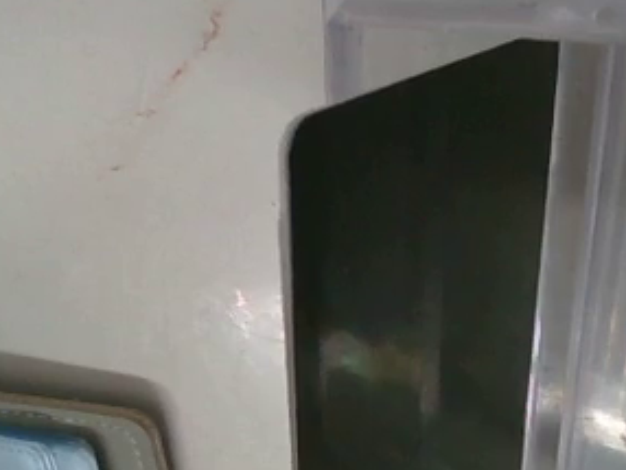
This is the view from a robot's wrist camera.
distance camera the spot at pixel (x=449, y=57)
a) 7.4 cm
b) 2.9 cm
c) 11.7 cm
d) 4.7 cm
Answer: c)
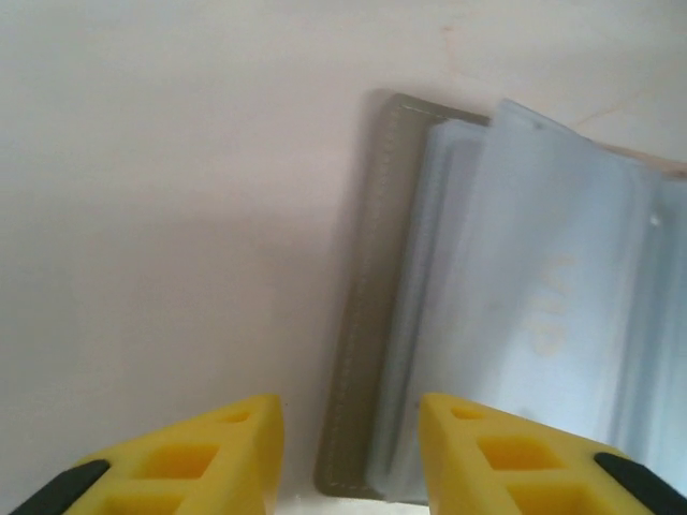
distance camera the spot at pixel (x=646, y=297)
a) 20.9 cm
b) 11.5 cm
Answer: b)
